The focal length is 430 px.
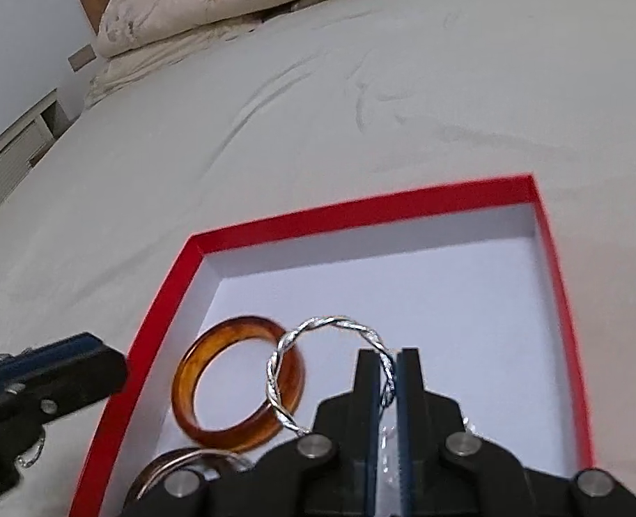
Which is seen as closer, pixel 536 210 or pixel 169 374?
pixel 536 210

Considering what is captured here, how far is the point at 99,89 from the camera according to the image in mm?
1307

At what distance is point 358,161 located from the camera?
0.323 m

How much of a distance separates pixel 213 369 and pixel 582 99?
13.06 inches

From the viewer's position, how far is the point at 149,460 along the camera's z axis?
195 millimetres

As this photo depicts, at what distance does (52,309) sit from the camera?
354 mm

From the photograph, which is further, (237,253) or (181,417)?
(237,253)

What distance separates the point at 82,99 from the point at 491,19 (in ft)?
6.590

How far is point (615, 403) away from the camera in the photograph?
0.128 meters

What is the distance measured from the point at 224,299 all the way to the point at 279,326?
62mm

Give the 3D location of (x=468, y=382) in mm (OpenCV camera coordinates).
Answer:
(59, 50, 159)

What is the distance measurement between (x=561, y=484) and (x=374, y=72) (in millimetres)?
472

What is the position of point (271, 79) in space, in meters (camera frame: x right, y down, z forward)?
(-0.075, -0.261, 0.589)

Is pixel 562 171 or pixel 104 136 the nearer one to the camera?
pixel 562 171

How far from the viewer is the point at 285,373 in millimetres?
189

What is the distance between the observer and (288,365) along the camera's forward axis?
0.191 m

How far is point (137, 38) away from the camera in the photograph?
118.0 cm

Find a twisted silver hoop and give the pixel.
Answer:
(325, 359)
